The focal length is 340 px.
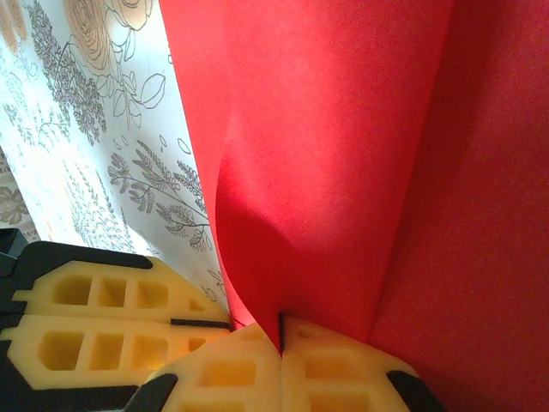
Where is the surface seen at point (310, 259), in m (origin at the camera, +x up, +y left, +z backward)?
(-0.012, -0.007, -0.073)

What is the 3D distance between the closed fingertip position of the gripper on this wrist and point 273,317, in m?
0.015

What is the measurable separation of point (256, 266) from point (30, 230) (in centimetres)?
67.4

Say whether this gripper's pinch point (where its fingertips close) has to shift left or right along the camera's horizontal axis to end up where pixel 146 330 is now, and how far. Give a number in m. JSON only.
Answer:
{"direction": "left", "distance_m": 0.042}

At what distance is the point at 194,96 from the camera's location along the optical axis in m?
0.089

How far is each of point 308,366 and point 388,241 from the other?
0.100 feet

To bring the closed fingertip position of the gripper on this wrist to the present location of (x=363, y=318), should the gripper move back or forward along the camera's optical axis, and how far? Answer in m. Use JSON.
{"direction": "back", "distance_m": 0.023}

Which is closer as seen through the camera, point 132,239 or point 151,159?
point 151,159

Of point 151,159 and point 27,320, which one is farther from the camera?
point 151,159

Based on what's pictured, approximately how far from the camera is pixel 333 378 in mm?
64

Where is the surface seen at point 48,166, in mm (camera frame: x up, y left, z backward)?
(33, 194, -281)

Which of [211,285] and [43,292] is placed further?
[211,285]

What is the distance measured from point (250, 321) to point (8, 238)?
0.340 ft

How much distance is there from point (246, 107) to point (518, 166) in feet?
0.168

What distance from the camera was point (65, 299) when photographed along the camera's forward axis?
10.3cm

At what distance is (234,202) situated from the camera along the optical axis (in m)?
0.085

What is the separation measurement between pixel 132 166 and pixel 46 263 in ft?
0.167

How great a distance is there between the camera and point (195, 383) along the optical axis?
2.39 inches

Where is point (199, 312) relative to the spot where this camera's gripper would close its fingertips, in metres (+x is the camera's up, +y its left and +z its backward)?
(-0.001, 0.028, -0.023)

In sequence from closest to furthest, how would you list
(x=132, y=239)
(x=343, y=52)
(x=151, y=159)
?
(x=343, y=52)
(x=151, y=159)
(x=132, y=239)

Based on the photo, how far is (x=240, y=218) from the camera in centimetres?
8.4

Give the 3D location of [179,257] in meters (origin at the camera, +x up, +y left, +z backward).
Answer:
(-0.021, 0.040, -0.138)

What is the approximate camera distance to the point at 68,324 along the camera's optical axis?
9.5 cm

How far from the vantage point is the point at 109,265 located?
0.113 m

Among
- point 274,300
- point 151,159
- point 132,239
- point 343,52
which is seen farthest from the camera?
point 132,239

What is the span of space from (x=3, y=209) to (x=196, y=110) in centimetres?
64.6

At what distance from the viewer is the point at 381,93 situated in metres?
0.052
